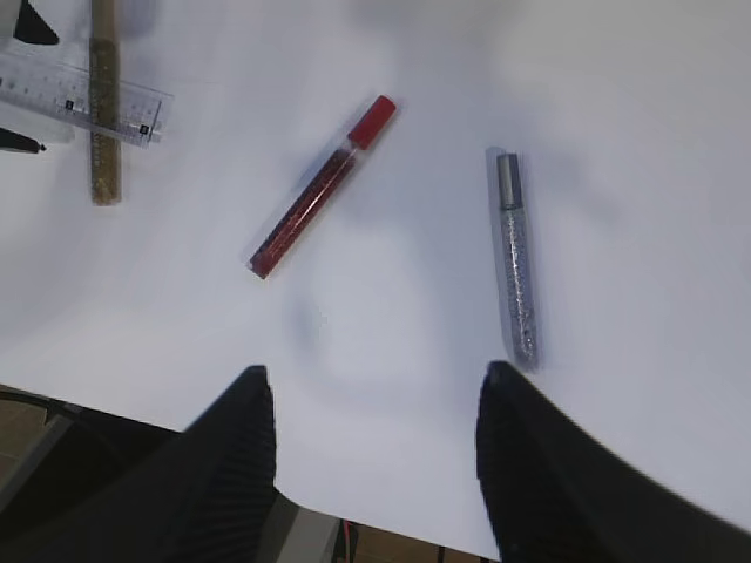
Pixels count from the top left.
How far in the gripper's pointing direction does the silver glue at <514, 259> lie beyond the fingertips? Measure in mm. No need to be exact. Don't use digits.
two hundred seven millimetres
The red glue at <319, 187> — how far ahead of the fingertips along the approach axis? Measure in mm. No need to be exact. Don't use digits.
two hundred twenty-eight millimetres
Give me the side offset to the silver glue at <514, 259>, measured from the fingertips. Measure in mm. No need to be exact. Don't use digits.
eighty-seven millimetres right
